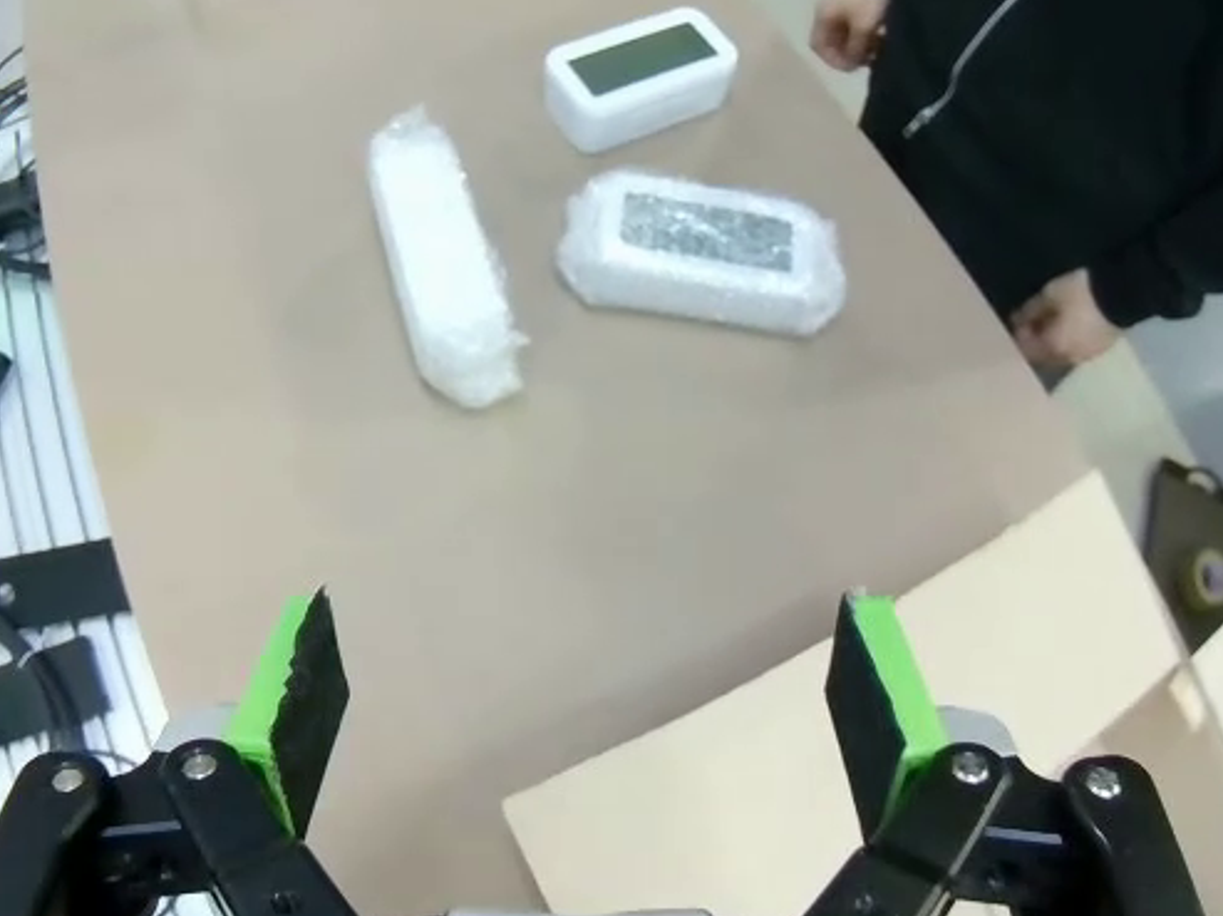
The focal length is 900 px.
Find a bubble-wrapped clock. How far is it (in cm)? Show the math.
Position in the image: (705, 251)
Edge pixels: (567, 230), (843, 273)
Size in the image = sqrt((843 - 567)^2 + (273 - 230)^2) = 279 px
Actual size ≈ 17.6 cm
Distance from the camera = focal length * actual size / size in the image = 900 * 17.6 / 279 = 56.8 cm
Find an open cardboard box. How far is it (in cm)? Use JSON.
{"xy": [787, 785], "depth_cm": 34.1}
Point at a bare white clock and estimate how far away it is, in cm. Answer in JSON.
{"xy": [638, 78], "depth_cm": 60.8}
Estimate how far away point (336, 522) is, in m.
0.506
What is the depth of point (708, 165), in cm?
63.5
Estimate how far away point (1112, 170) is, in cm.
57.7
